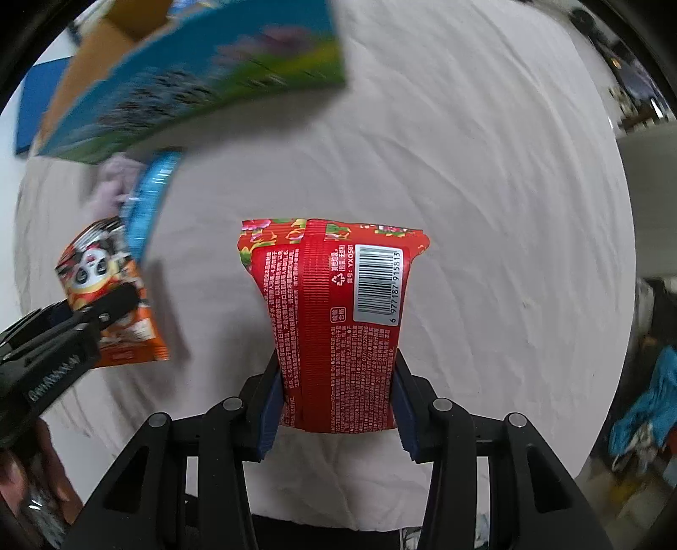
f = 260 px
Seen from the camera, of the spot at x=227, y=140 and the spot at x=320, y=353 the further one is the spot at x=227, y=140.
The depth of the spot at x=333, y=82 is 14cm.
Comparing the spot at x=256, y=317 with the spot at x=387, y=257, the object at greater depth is the spot at x=256, y=317.
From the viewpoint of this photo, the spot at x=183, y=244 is 17cm away.
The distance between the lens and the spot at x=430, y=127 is 14cm.
